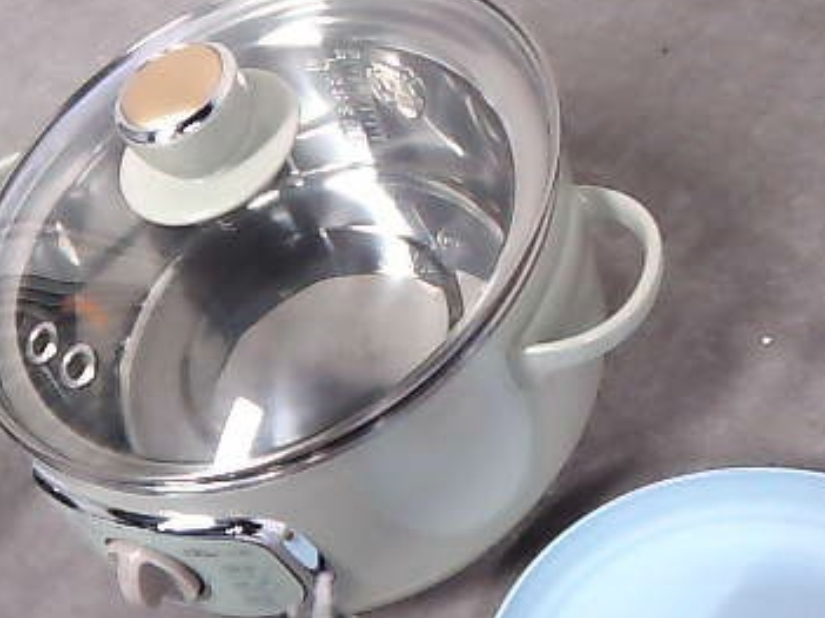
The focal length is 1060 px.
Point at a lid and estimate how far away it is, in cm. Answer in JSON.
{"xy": [257, 236], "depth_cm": 50.8}
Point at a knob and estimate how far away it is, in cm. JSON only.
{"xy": [151, 574], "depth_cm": 37.6}
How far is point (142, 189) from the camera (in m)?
0.36
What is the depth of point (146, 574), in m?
0.38
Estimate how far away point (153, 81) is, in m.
0.35
